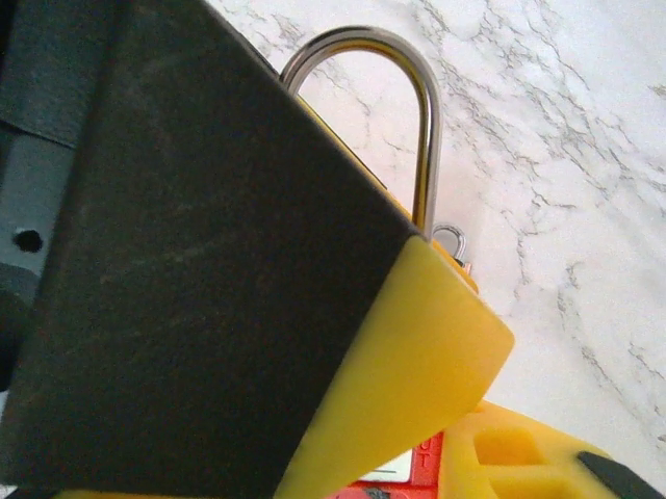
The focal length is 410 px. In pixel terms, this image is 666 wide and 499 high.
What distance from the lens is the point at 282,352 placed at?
0.040 m

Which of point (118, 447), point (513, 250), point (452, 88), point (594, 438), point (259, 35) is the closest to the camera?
point (118, 447)

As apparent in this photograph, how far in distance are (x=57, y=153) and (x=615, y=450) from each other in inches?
11.11

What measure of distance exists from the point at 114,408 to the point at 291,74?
58mm

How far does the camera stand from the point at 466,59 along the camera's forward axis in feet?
1.082

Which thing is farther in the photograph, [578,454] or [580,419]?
[580,419]

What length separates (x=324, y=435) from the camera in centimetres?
4.4

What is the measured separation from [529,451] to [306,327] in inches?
1.99

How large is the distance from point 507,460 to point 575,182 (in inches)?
10.67

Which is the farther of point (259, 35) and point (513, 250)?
point (259, 35)

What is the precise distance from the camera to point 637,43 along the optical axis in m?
0.337

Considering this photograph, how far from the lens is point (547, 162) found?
29.2 cm

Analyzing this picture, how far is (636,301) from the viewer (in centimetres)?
25.3

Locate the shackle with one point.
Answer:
[421,125]

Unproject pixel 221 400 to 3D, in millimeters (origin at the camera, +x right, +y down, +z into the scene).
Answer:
(-11, 15, 42)

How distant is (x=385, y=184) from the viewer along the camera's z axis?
0.284 metres

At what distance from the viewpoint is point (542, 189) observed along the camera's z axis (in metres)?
0.284

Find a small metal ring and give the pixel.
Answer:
[449,240]

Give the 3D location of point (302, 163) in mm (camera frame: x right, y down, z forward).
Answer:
(-3, -8, 36)
